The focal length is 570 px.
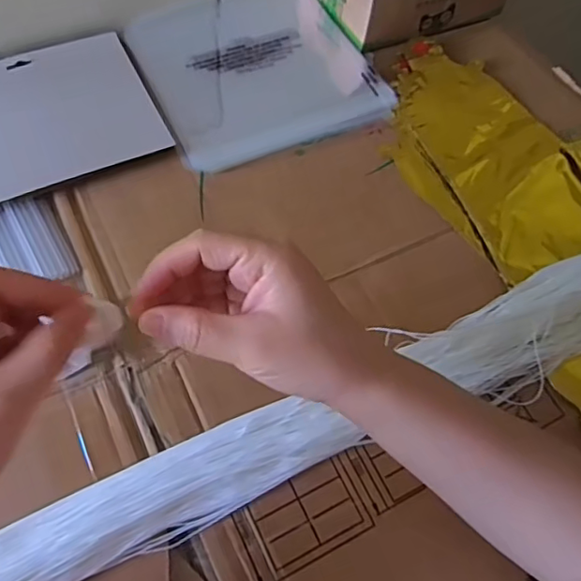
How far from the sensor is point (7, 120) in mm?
495

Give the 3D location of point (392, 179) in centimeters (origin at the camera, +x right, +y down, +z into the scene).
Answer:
(9.2, -10.1, 52.5)

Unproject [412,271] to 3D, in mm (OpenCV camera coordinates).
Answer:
(99, -16, 476)

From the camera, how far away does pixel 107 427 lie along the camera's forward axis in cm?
39.3

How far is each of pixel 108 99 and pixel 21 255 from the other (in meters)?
0.17

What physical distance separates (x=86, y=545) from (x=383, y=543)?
0.617 feet

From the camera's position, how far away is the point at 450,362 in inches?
16.88

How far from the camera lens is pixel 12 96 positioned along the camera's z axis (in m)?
0.51

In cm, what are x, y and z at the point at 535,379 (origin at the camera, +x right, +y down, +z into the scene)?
(18.0, 6.5, 44.1)

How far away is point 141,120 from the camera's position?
507 mm

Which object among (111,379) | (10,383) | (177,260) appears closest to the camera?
(10,383)

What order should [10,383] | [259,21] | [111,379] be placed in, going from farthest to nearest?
[259,21], [111,379], [10,383]

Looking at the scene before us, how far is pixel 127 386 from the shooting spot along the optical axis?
0.41m

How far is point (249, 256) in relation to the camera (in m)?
0.25

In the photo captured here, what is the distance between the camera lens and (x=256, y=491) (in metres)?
0.38

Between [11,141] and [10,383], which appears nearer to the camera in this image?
[10,383]

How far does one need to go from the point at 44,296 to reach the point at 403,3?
1.618 ft

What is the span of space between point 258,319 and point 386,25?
446 mm

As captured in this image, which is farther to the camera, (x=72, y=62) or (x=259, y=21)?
(x=259, y=21)

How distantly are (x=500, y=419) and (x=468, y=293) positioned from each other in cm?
16.8

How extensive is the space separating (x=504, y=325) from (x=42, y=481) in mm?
342

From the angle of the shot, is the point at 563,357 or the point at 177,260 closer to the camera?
the point at 177,260

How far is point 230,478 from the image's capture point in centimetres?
37.1
